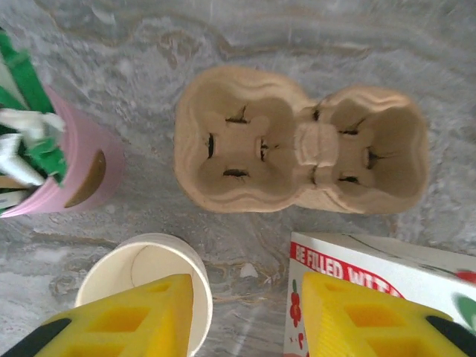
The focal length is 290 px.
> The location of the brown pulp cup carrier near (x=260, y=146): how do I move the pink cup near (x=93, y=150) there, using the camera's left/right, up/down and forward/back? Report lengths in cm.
14.1 centimeters right; 0.4 centimeters up; 1.1 centimeters forward
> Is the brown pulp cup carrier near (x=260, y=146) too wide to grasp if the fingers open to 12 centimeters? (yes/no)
No
